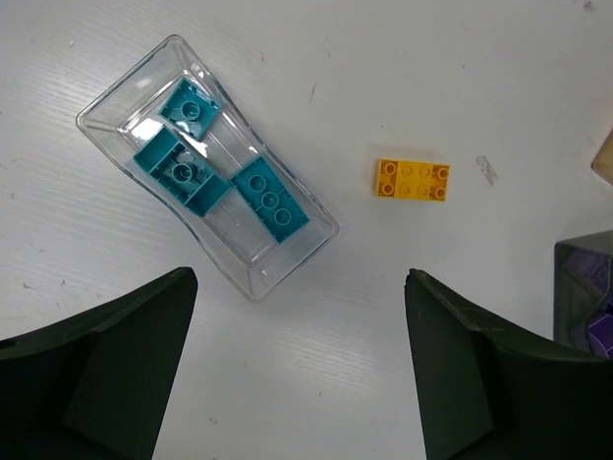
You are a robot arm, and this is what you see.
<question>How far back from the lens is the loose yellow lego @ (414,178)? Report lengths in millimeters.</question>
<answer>Approx. 318 mm.</answer>
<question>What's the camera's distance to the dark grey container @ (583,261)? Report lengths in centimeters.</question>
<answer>Approx. 36.6 cm.</answer>
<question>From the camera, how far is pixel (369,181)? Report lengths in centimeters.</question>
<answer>Approx. 32.9 cm.</answer>
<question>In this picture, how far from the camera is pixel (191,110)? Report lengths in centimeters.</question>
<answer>Approx. 27.9 cm.</answer>
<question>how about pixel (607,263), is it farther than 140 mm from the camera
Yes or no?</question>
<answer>Yes.</answer>
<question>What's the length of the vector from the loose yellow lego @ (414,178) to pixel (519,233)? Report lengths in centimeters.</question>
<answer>Approx. 13.6 cm.</answer>
